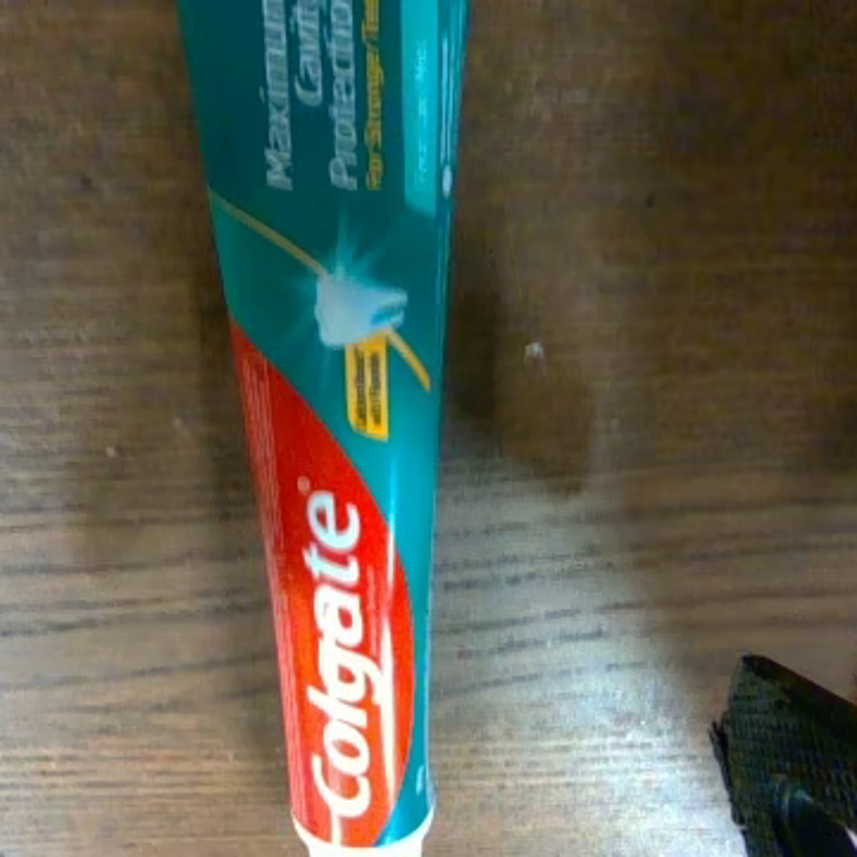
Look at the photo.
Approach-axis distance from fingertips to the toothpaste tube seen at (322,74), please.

0.5 in

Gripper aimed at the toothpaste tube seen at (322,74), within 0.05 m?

No

